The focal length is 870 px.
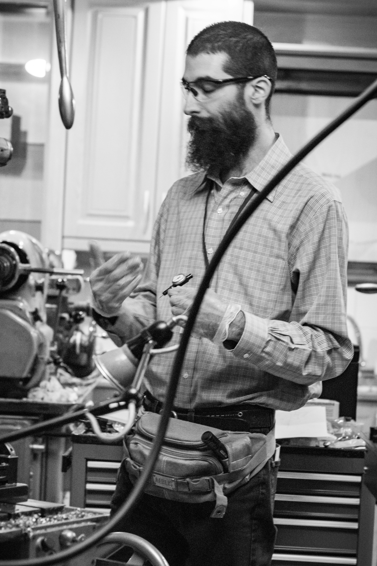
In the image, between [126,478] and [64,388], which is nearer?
[126,478]

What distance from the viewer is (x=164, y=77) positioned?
3.64 meters

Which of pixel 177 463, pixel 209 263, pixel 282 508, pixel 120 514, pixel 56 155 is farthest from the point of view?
pixel 56 155

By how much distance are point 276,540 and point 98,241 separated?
1.83 m

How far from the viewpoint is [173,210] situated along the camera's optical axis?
186cm

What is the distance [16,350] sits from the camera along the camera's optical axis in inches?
99.7

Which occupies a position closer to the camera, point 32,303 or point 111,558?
point 111,558

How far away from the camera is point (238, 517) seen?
5.21 ft

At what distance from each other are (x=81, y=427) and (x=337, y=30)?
2.60m

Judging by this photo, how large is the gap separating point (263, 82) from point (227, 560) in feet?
3.04

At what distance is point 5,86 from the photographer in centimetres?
387

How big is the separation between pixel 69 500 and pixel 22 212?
170cm

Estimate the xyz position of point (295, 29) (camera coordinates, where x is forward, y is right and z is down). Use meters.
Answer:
(4.05, 0.50, -1.17)

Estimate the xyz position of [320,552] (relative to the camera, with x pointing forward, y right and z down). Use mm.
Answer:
(2142, 325, 664)

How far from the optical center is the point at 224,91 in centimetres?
173

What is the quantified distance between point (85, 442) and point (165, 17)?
2131mm

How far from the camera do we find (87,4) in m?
3.66

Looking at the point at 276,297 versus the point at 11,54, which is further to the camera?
the point at 11,54

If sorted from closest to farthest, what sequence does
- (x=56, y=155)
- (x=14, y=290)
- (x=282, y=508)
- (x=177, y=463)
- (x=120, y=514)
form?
(x=120, y=514)
(x=177, y=463)
(x=282, y=508)
(x=14, y=290)
(x=56, y=155)

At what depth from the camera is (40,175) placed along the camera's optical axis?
382 cm

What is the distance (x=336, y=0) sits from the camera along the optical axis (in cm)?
382

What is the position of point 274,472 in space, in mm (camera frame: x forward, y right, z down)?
(1733, 171, 377)

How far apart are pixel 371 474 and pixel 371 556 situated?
3.68 feet
